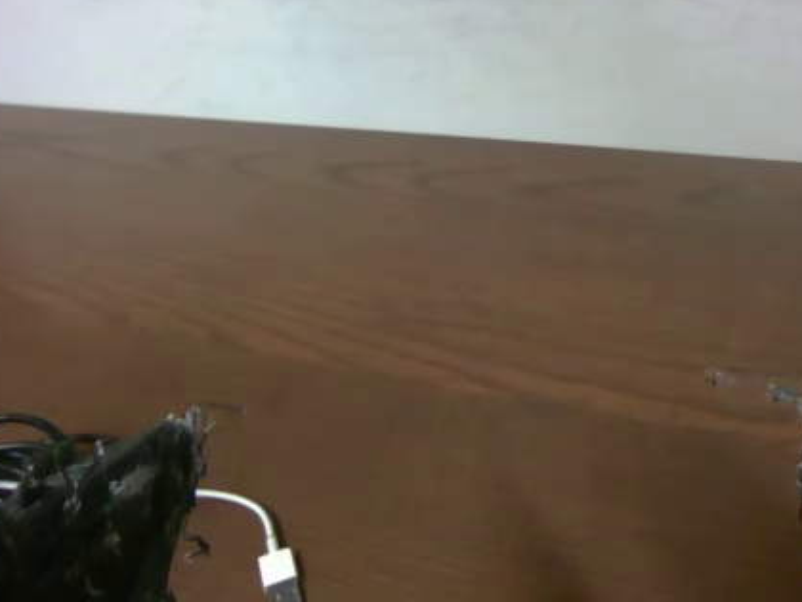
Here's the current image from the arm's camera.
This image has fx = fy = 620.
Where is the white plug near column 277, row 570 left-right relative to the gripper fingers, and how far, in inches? For the white plug near column 277, row 570: 3.4 in left.
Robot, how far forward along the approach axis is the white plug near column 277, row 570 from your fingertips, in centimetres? Roughly 10.5 cm.
